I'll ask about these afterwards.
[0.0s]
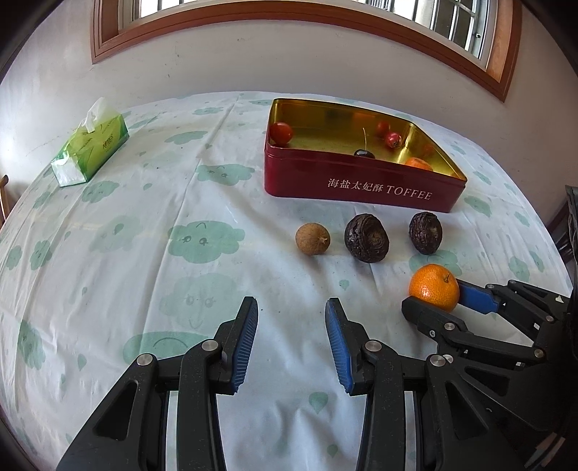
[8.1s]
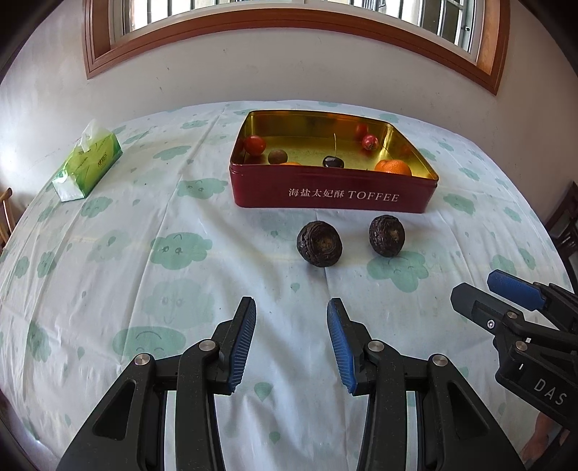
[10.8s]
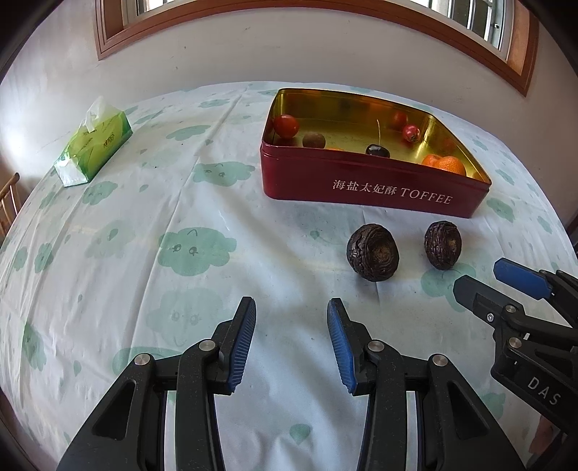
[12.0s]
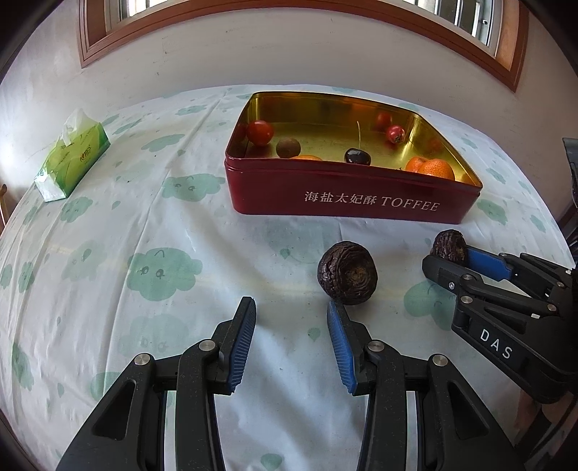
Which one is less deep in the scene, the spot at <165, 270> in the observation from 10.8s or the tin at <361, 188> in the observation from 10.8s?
The spot at <165, 270> in the observation from 10.8s

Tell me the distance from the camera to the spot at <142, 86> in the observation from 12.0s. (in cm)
About 44.5 centimeters

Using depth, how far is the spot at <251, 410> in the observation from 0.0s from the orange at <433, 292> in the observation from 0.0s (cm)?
About 13.8 centimeters

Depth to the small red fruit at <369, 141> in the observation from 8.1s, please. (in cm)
About 31.3 centimeters

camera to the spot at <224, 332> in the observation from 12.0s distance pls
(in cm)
About 8.7 centimeters

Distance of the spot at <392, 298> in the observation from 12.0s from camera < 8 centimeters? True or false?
False

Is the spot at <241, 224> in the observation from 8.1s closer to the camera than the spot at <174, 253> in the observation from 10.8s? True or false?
False

